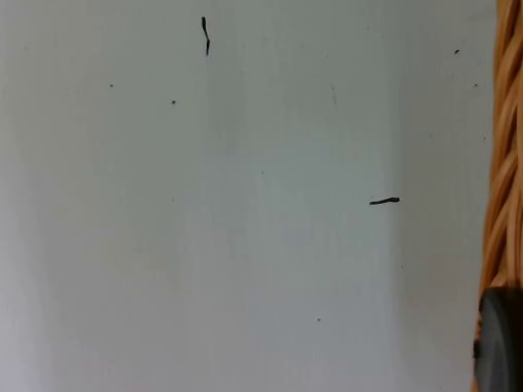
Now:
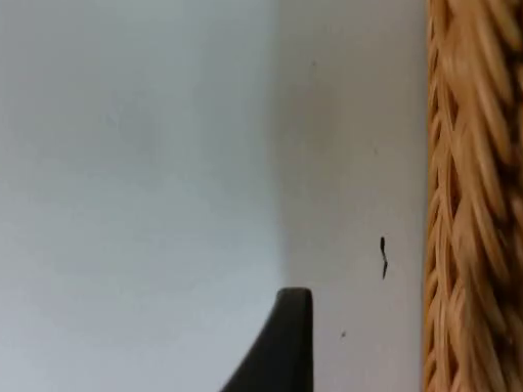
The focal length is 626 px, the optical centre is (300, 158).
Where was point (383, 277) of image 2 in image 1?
[206, 54]
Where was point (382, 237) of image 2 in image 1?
[203, 18]
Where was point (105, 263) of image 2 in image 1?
out of view
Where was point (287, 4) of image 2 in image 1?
out of view
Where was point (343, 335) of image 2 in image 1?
[178, 104]
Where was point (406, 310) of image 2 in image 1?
[231, 83]
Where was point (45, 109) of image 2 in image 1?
out of view
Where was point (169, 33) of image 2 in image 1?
out of view
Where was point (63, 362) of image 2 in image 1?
out of view
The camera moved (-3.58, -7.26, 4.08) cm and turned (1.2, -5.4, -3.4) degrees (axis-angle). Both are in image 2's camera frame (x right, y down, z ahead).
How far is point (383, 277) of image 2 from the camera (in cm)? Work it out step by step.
Match in image 1: (206, 54)
Lens distortion: small
Corrected for the turn = (206, 54) rotated by (-1.2, 5.4, 3.4) degrees = (272, 65)
Disparity in y = 65 - 277 = -212 px
Pixels from centre = 65 - 158 = -93 px
Depth = (focal length · move down - pixels from centre · move ahead) / disparity = (626 · (-7.26) - (-93) · 4.08) / (-212) = (-4544.76 - (-379.44)) / (-212) = -4165.32 / (-212) = 19.6 cm
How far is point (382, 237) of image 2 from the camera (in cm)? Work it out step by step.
Match in image 1: (203, 18)
Lens distortion: small
Corrected for the turn = (203, 18) rotated by (-1.2, 5.4, 3.4) degrees = (271, 29)
Disparity in y = 29 - 237 = -208 px
Pixels from centre = 29 - 158 = -129 px
Depth = (focal length · move down - pixels from centre · move ahead) / disparity = (626 · (-7.26) - (-129) · 4.08) / (-208) = (-4544.76 - (-526.32)) / (-208) = -4018.44 / (-208) = 19.3 cm
